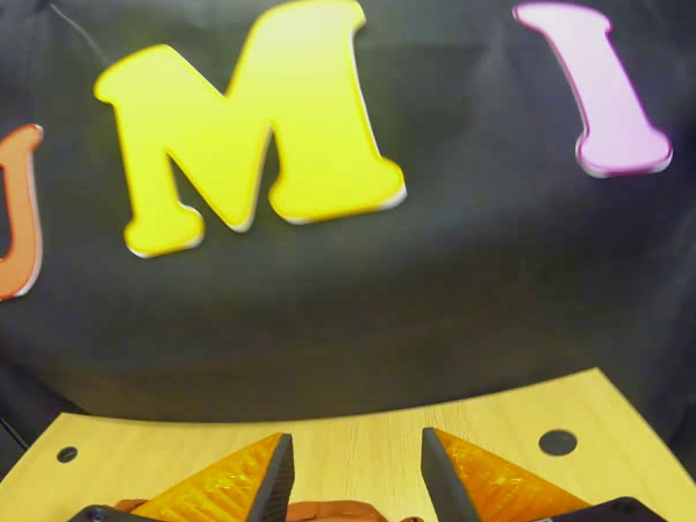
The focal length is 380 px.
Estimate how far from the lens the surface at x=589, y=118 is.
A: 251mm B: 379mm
B

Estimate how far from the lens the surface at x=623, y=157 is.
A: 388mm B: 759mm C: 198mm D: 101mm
A

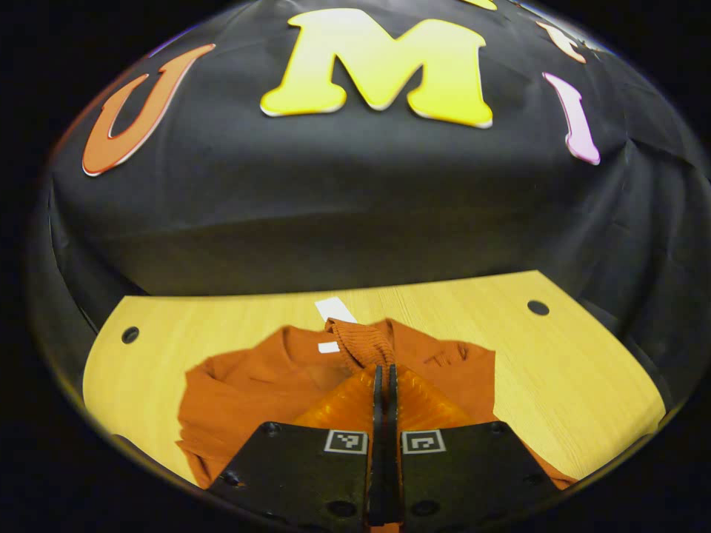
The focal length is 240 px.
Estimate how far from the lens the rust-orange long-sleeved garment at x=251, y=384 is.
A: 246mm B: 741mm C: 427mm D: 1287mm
A

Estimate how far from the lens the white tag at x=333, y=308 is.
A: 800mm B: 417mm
B

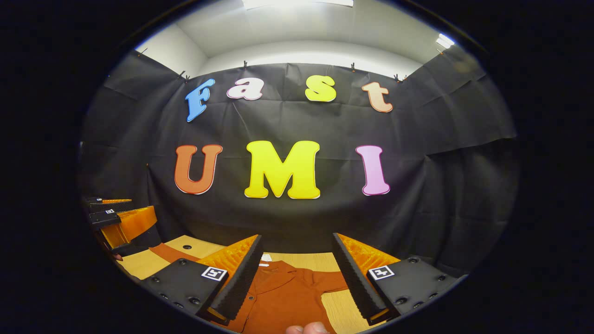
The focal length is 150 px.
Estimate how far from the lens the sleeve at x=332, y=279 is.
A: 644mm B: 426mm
B

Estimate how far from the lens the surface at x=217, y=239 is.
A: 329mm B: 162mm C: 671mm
C

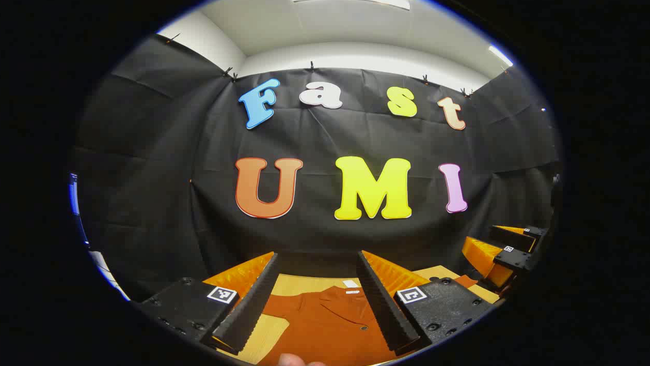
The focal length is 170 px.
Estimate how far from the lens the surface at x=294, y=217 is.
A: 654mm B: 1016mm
A

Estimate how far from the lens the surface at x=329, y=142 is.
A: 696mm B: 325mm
A

